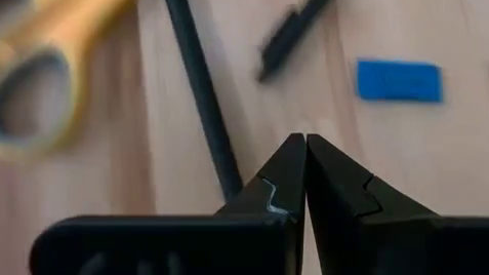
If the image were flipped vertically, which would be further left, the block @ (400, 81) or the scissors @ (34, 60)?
the scissors
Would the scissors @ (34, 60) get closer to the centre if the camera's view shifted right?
no
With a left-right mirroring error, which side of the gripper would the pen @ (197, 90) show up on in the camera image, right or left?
right
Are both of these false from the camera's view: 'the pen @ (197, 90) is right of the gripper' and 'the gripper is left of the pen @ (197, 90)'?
yes
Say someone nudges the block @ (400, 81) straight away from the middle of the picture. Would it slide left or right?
right
